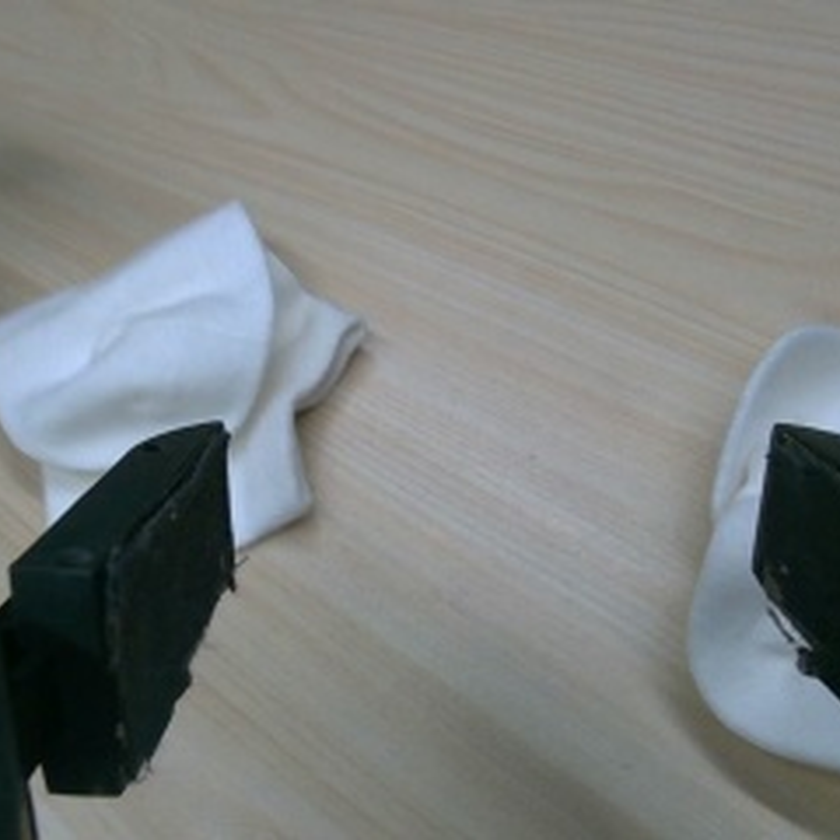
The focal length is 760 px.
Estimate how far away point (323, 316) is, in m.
0.207
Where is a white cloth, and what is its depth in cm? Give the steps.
Pixel: (194, 341)
Edge pixels: (44, 471), (354, 316)
Apparent size = sqrt((354 - 44)^2 + (471 - 316)^2) = 347 px
Real size: about 8.9 cm
Distance = focal length * real size / apparent size = 760 * 8.9 / 347 = 19.5 cm
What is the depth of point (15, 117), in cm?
30.6
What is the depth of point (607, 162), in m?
0.245
